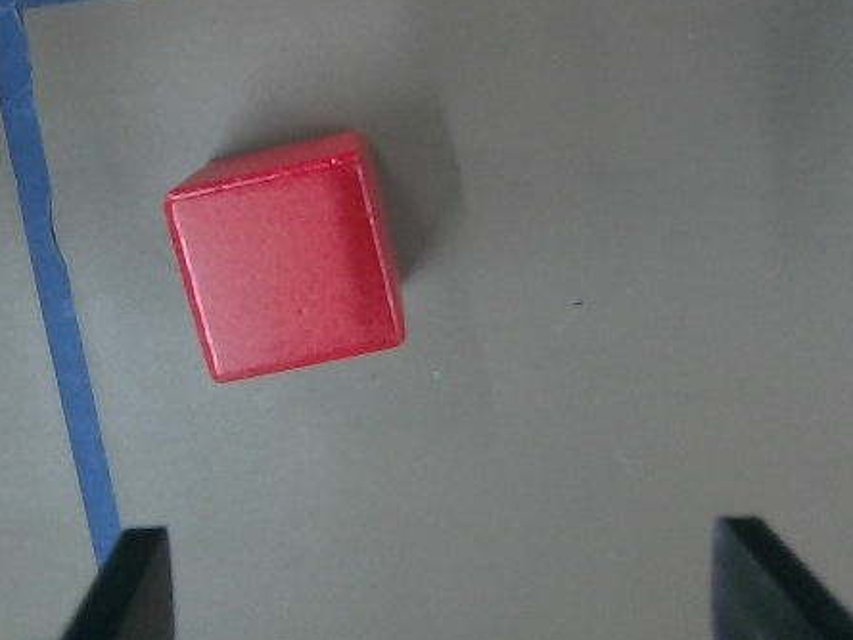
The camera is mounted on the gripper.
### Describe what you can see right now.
A red cube sits on a plain grey surface near a strip of blue tape, with the dark tips of your gripper visible at the bottom corners.

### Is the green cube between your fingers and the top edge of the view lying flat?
The cube in view is red, not green, and it is resting flat on the surface.

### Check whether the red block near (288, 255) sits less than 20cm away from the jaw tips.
Yes

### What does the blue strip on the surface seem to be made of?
Adhesive tape, like painter's tape

